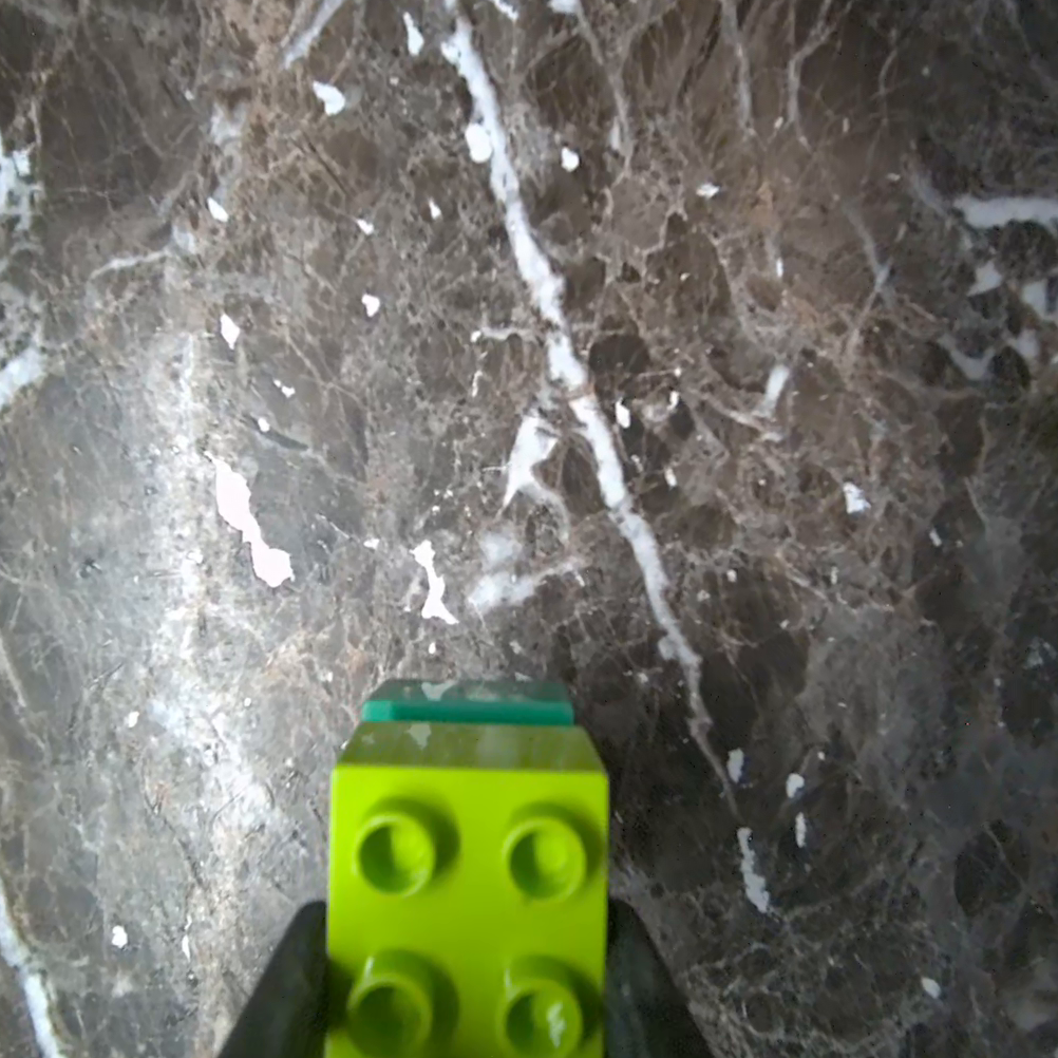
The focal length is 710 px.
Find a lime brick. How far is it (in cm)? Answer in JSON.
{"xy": [469, 811], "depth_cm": 7.8}
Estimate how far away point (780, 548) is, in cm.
15.6
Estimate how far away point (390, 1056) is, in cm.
7.4
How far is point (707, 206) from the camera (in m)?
0.157
